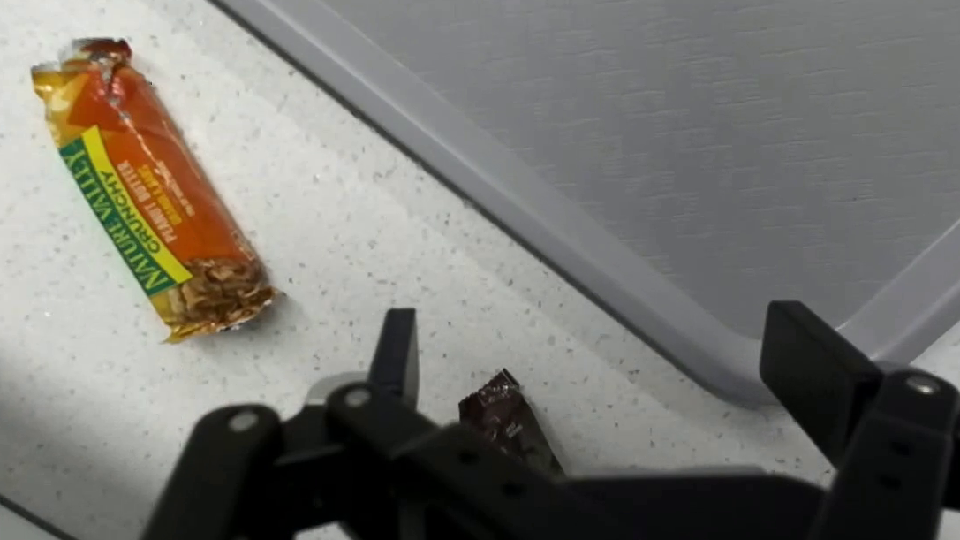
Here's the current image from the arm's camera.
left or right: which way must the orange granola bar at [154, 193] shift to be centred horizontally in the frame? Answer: Right
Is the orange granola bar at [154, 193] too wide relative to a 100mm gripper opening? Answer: No
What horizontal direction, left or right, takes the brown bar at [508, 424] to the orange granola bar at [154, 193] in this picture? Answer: Left
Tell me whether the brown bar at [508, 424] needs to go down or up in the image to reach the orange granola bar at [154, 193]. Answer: Up
